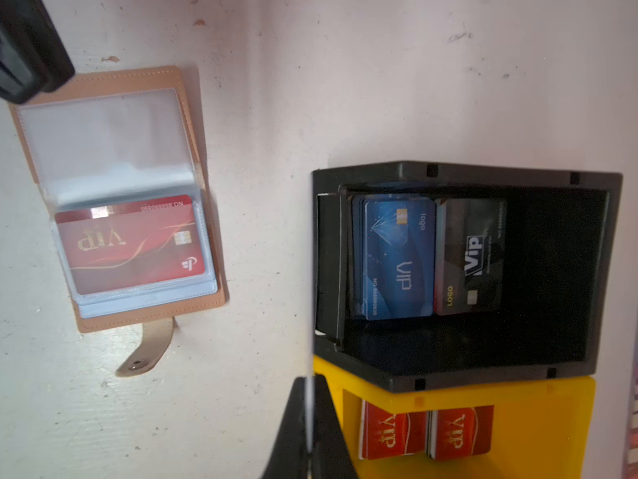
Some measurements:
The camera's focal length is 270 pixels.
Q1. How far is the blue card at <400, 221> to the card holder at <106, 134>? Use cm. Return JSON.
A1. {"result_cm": 21.1}

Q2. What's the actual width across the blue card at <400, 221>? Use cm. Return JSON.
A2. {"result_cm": 5.8}

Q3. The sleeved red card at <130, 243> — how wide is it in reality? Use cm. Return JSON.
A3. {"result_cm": 5.4}

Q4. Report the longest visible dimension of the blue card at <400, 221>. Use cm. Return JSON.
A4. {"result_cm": 8.7}

